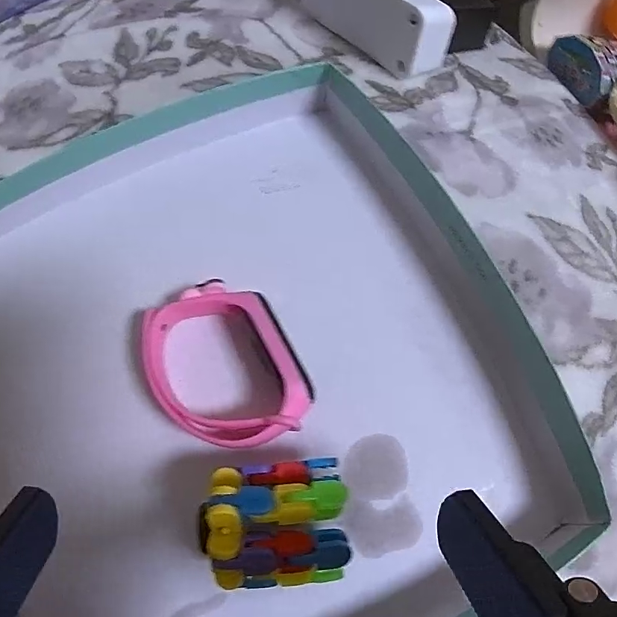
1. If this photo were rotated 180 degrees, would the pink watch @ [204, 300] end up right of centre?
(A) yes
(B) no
A
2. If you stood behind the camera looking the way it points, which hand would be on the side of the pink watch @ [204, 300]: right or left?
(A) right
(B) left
B
